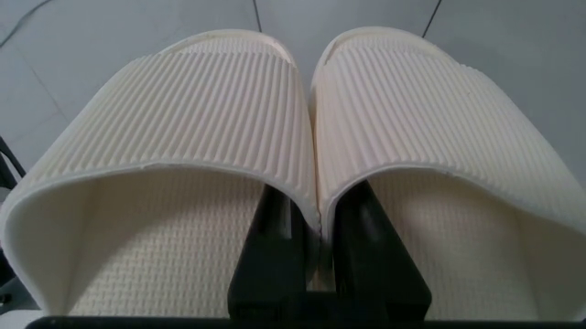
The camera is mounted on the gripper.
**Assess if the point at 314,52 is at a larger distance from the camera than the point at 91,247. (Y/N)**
Y.

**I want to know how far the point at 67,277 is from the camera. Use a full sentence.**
The distance from the camera to the point at 67,277 is 112mm.

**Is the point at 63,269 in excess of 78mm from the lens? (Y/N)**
Y.

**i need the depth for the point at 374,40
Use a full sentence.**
The photo places the point at 374,40 at a depth of 165mm.

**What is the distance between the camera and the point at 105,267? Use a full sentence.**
Along the camera's viewing axis, the point at 105,267 is 111mm out.

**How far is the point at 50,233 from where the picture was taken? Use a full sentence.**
The range from the camera to the point at 50,233 is 103mm.

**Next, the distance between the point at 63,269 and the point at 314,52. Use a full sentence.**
distance from the point at 63,269 to the point at 314,52 is roughly 381mm

